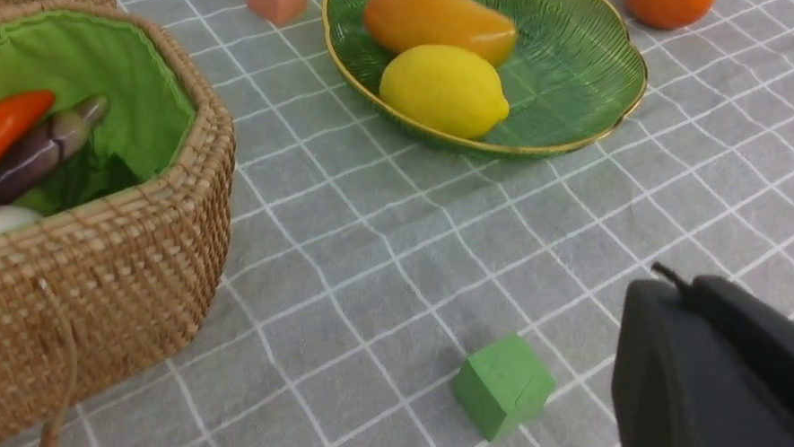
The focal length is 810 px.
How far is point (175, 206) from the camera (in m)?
0.36
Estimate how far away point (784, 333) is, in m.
0.10
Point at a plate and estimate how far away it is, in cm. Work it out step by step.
Location: (574, 71)
Endpoints: (326, 44), (643, 58)
Size in pixels = √((643 − 326)² + (58 − 44)²) = 317 px
Actual size ≈ 24.1 cm
Depth = focal length × actual size / size in pixels = 810 × 24.1 / 317 = 61.6 cm
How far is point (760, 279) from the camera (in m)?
0.54
